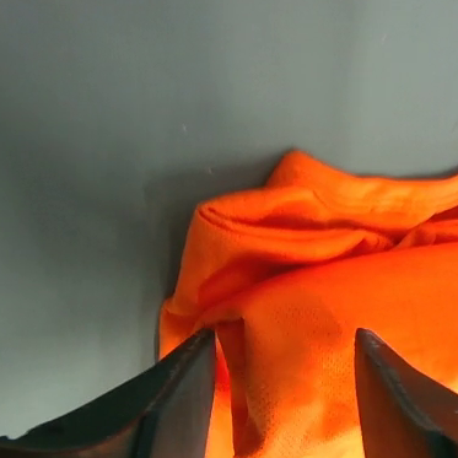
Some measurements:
Question: What forward distance along the gripper's pointing direction separates the fingertips from the orange t-shirt near (372, 292), in centimeters? Digits only.
Answer: 2.5

Question: distance left right from fingers to the orange t-shirt near (372, 292), in centimeters? Digits only. Positive means right.
Answer: 3.2

